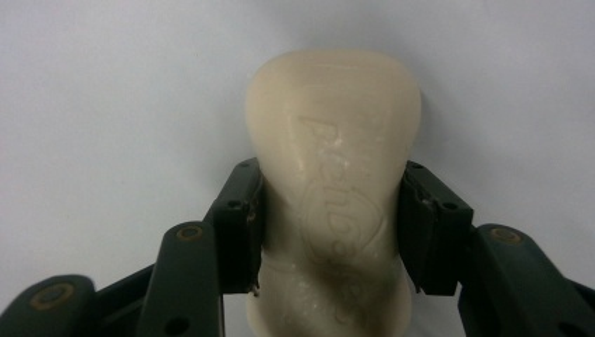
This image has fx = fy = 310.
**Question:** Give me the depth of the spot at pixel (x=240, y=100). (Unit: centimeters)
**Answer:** I'd say 11.0 centimeters.

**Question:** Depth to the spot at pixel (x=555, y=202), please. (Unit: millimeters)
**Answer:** Approximately 117 millimeters.

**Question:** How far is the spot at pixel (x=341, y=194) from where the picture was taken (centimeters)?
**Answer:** Estimated at 7.0 centimeters.

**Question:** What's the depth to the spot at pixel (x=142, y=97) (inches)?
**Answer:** About 4.3 inches.

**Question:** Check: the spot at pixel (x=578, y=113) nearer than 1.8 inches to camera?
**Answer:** No.

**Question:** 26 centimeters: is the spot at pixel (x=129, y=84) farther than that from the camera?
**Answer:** No.

